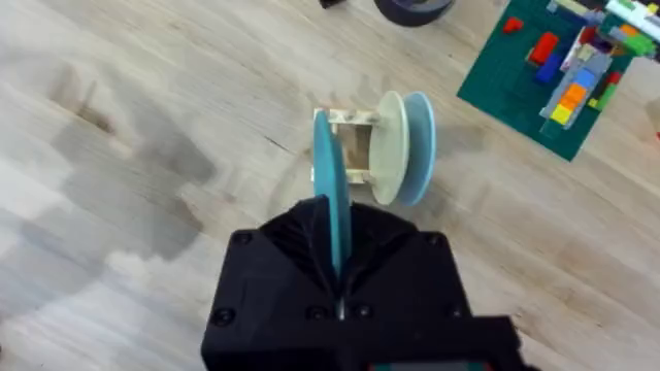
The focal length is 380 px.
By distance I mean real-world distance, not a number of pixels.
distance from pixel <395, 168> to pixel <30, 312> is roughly 461 millimeters
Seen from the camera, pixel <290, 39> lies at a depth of 434 millimeters.
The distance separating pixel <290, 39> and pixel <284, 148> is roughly 126 millimeters.
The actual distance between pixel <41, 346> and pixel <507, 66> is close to 644 millimeters.
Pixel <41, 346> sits 450 millimeters from the camera.
